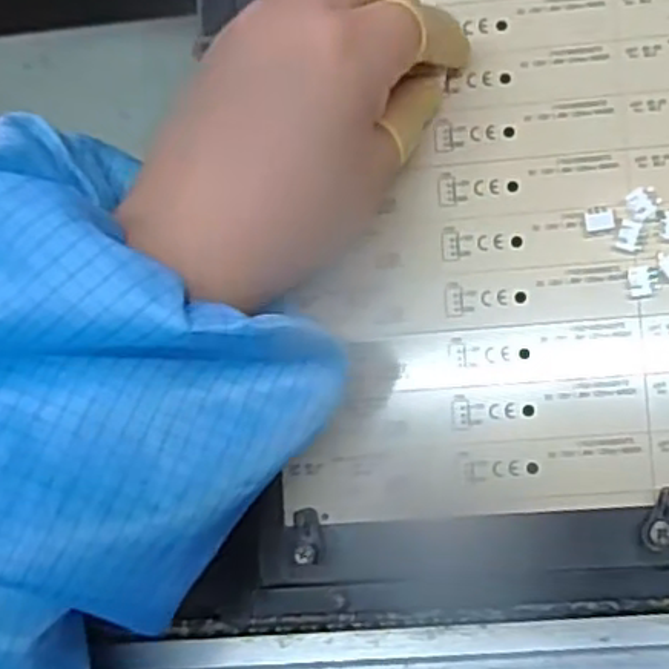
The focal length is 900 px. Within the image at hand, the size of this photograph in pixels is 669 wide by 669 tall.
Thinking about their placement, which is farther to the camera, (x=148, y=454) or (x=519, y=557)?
(x=519, y=557)

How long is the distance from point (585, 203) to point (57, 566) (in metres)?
0.204

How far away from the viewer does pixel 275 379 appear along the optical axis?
0.273m

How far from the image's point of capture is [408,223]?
0.326 meters

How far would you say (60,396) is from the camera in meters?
0.254

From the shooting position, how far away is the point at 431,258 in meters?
0.323

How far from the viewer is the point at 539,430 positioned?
1.012 feet

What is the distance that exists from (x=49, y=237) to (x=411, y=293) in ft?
0.443

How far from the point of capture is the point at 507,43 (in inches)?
12.81

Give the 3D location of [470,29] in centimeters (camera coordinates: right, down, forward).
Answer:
(5.1, -11.2, 32.9)

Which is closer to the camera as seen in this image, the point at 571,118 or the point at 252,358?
the point at 252,358

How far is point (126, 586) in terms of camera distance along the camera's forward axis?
25.9cm

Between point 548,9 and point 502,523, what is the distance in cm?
18.7

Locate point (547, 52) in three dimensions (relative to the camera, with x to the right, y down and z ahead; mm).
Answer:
(78, -103, 322)

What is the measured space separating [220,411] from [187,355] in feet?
0.063

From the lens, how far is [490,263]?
0.318 metres

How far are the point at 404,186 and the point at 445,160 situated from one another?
0.059 ft

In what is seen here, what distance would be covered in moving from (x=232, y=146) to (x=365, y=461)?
122mm

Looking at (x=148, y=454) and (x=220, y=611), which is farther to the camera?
(x=220, y=611)

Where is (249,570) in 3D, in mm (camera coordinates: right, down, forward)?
(-29, 84, 327)

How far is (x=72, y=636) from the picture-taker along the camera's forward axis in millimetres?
290
